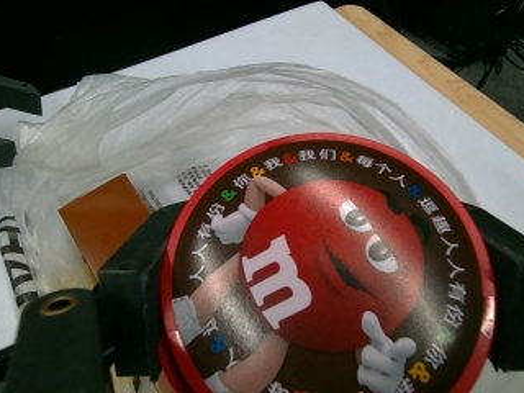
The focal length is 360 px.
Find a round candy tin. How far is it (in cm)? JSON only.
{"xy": [329, 289], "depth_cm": 7.1}
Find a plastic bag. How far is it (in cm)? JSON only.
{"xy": [156, 130], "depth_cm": 23.9}
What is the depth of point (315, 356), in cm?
6.7
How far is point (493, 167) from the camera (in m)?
0.329
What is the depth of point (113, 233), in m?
0.224
